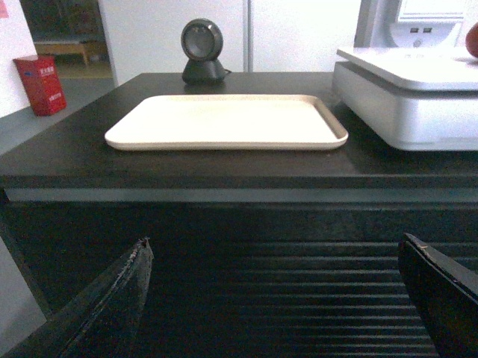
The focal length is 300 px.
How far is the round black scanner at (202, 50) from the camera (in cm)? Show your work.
Physical size ≈ 8.6 cm
Edges: (183, 52), (221, 50)
Size in the image = √((221 − 183)² + (52 − 50)²) = 38 px
Depth = focal length × physical size / size in the image = 300 × 8.6 / 38 = 67.9 cm
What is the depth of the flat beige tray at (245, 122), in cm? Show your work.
Physical size ≈ 31.1 cm
Edges: (117, 122), (339, 122)
Size in the image = 339 − 117 = 222 px
Depth = focal length × physical size / size in the image = 300 × 31.1 / 222 = 42.0 cm
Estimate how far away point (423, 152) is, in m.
0.343
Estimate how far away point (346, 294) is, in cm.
37.8
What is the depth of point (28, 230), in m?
0.346
